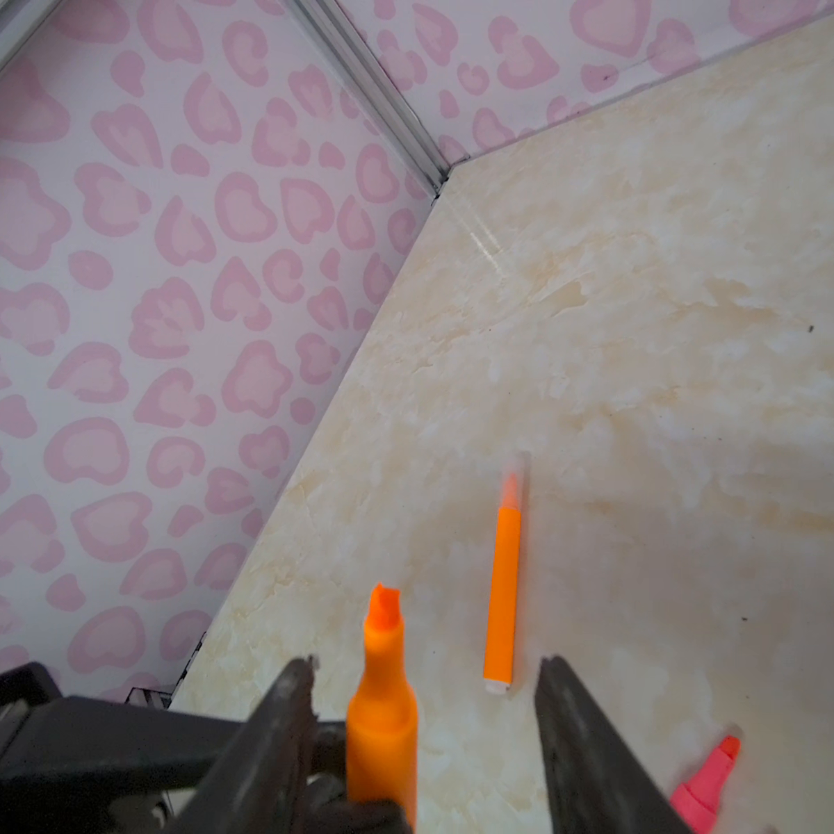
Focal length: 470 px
**Question:** Suppose the upright orange pen at (382,714) and the pink pen at (705,784) switched positions. On which side of the pink pen at (705,784) would the upright orange pen at (382,714) then be, left or right?
**Answer:** right

**Question:** If a flash went off at the camera, which object would its light reach last, the pink pen at (705,784) or the upright orange pen at (382,714)?
**Answer:** the pink pen

**Question:** Scanning the photo from the right edge inward, does the pink pen at (705,784) show up earlier than the upright orange pen at (382,714)?
**Answer:** yes

**Question:** If a flash went off at the camera, which object would its light reach last, the upright orange pen at (382,714) or the pink pen at (705,784)?
**Answer:** the pink pen

